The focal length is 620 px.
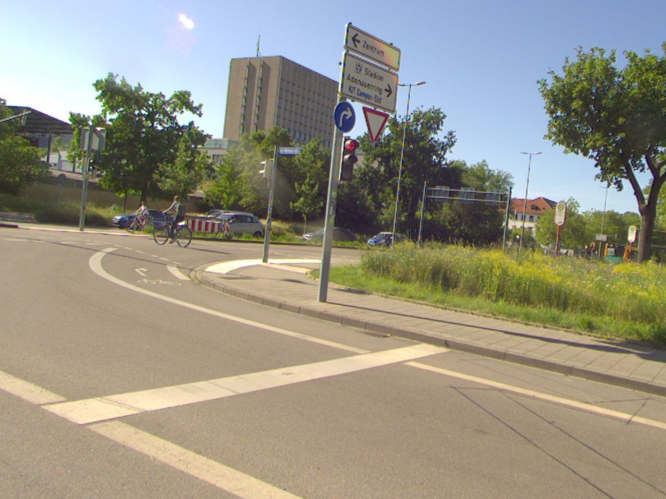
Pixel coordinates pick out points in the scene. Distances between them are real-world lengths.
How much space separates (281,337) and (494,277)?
6942 millimetres

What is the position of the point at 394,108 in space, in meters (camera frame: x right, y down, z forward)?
(1.29, -2.84, 12.83)

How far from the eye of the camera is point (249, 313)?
35.5ft

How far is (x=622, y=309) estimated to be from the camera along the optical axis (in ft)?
40.4

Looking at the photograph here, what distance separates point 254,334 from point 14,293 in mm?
3982

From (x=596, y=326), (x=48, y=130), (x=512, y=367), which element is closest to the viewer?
(x=512, y=367)

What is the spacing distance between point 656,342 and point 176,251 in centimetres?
1504

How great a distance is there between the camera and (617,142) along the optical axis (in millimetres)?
23876

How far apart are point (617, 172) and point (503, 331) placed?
16.3 meters

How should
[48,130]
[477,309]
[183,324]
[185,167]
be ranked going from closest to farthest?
[183,324] → [477,309] → [185,167] → [48,130]

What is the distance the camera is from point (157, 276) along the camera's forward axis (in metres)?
14.8

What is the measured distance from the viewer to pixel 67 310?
911 cm

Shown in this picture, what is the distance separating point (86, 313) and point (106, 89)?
47.5 m

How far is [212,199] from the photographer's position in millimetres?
75630

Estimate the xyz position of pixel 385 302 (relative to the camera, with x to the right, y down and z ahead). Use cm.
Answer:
(115, 108, 1315)

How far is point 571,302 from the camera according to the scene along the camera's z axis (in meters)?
12.9

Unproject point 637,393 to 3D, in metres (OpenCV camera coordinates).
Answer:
(3.90, 1.78, 7.58)

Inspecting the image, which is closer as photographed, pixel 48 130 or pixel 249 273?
pixel 249 273

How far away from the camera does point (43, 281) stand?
11859mm

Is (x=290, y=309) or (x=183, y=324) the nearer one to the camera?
(x=183, y=324)

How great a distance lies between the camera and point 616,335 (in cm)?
1086

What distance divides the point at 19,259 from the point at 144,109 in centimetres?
4548

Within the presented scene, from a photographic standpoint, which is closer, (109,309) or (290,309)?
(109,309)
